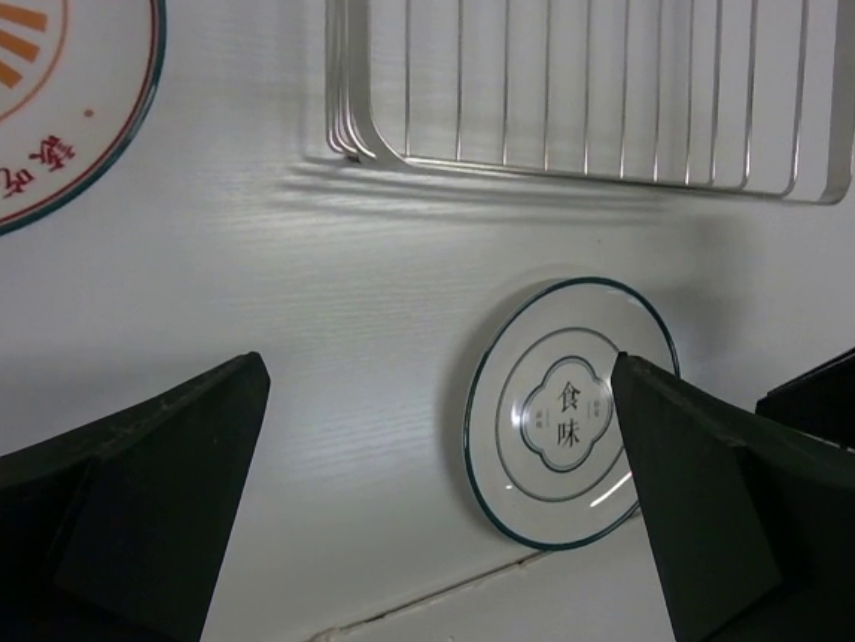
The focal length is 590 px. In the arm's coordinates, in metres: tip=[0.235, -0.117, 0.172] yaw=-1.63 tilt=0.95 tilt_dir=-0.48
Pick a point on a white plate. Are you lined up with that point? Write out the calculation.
White plate: pixel (551, 480)
Going straight down, the gripper lands at: (282, 320)
Offset right in the image ≈ 0.174 m
Offset up in the image ≈ -0.115 m
Image right, in the arm's axes = (cos(yaw), sin(yaw)) = (cos(-1.63), sin(-1.63)) = (-0.059, -0.998)
Image up, in the arm's axes = (-sin(yaw), cos(yaw)) = (0.998, -0.059)
Move = offset right × image right + offset up × image up = 0.174 × (-0.059, -0.998) + (-0.115) × (0.998, -0.059) = (-0.125, -0.167) m
Goal = tip + move = (0.235, -0.117) + (-0.125, -0.167) = (0.110, -0.284) m
Length of the move = √((-0.125)² + (-0.167)²) = 0.209 m
Lined up (within 0.02 m)? 0.209 ≥ 0.02, so no
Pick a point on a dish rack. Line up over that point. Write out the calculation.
Dish rack: pixel (668, 60)
Going straight down, the gripper lands at: (282, 320)
Offset right in the image ≈ 0.271 m
Offset up in the image ≈ 0.175 m
Image right, in the arm's axes = (cos(yaw), sin(yaw)) = (cos(-1.63), sin(-1.63)) = (-0.059, -0.998)
Image up, in the arm's axes = (-sin(yaw), cos(yaw)) = (0.998, -0.059)
Move = offset right × image right + offset up × image up = 0.271 × (-0.059, -0.998) + 0.175 × (0.998, -0.059) = (0.159, -0.281) m
Goal = tip + move = (0.235, -0.117) + (0.159, -0.281) = (0.394, -0.398) m
Length of the move = √(0.159² + (-0.281)²) = 0.323 m
Already lined up (within 0.02 m)? 0.323 ≥ 0.02, so no
